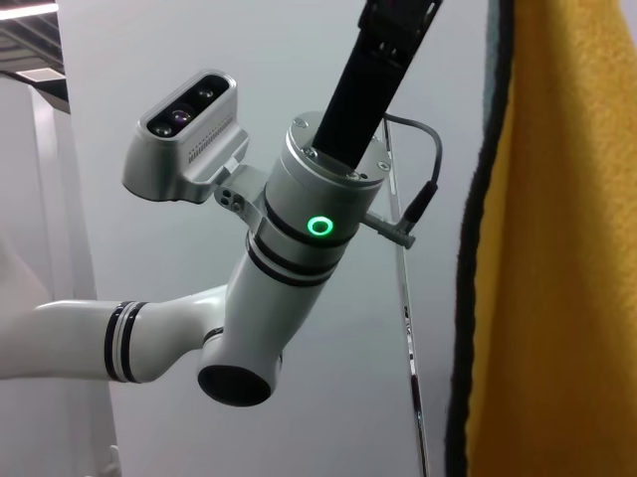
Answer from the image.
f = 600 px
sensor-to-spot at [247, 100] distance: 0.681 m
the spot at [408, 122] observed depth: 0.686 m
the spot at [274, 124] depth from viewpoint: 0.683 m
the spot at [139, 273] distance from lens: 0.697 m
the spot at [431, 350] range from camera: 0.697 m
